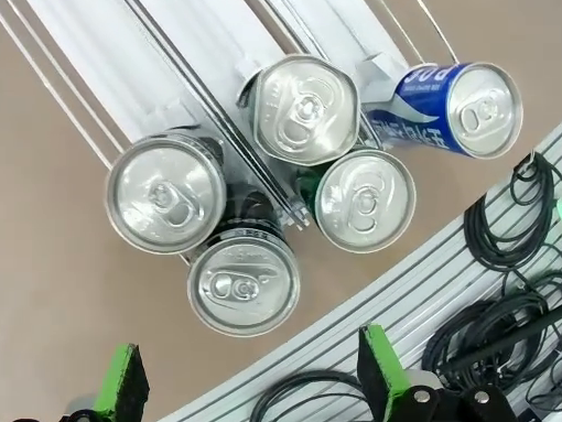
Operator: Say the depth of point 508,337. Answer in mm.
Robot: Approximately 531 mm.
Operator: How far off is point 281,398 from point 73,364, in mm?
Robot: About 315 mm, straight-line.
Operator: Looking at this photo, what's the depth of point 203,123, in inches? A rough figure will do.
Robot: I'd estimate 12 in.
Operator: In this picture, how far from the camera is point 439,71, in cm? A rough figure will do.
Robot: The camera is 20 cm from point 439,71.
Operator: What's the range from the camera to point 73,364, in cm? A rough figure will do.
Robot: 35 cm.
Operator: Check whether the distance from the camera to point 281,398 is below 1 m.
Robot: yes
